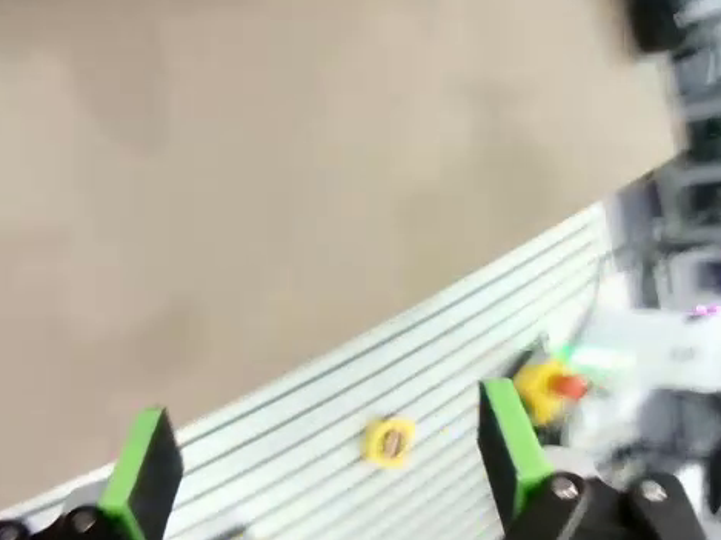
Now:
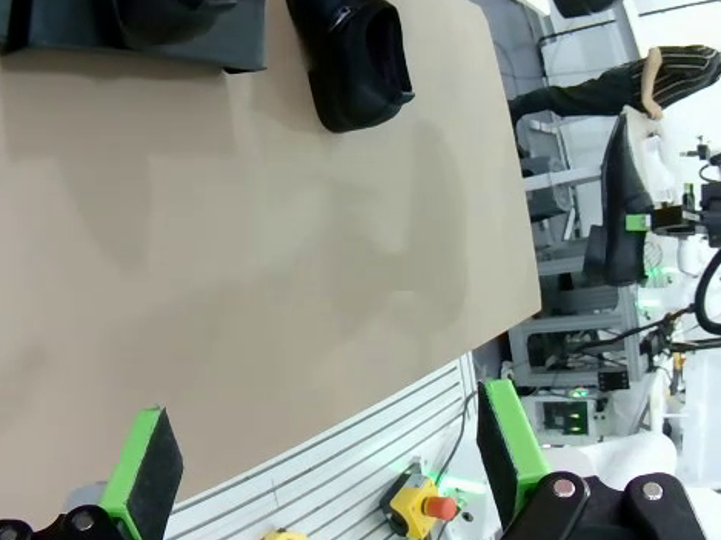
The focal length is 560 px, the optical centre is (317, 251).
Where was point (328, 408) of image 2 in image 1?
[416, 281]
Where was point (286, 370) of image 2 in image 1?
[359, 241]
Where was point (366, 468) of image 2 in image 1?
[485, 343]
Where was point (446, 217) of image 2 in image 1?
[549, 53]
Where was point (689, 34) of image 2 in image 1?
out of view
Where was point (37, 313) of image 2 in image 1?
[53, 214]
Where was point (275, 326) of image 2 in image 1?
[341, 193]
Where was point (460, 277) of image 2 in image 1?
[574, 121]
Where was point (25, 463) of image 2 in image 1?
[58, 374]
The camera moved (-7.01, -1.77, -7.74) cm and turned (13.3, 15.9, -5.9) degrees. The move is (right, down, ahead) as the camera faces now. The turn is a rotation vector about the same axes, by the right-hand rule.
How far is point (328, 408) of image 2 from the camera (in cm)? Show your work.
In image 1: (416, 281)
Lens distortion: small
Without the rotation = (416, 281) rotated by (-13.3, -15.9, 5.9) degrees = (249, 417)
Disparity in x = 249 - 328 = -79 px
Pixels from centre = 249 - 317 = -68 px
Depth = (focal length · move right - pixels from centre · move ahead) / disparity = (560 · (-7.01) - (-68) · (-7.74)) / (-79) = (-3925.6 - 526.32) / (-79) = -4451.92 / (-79) = 56.4 cm
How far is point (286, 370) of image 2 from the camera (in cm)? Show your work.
In image 1: (359, 241)
Lens distortion: small
Without the rotation = (359, 241) rotated by (-13.3, -15.9, 5.9) degrees = (194, 371)
Disparity in x = 194 - 286 = -92 px
Pixels from centre = 194 - 317 = -123 px
Depth = (focal length · move right - pixels from centre · move ahead) / disparity = (560 · (-7.01) - (-123) · (-7.74)) / (-92) = (-3925.6 - 952.02) / (-92) = -4877.62 / (-92) = 53.0 cm
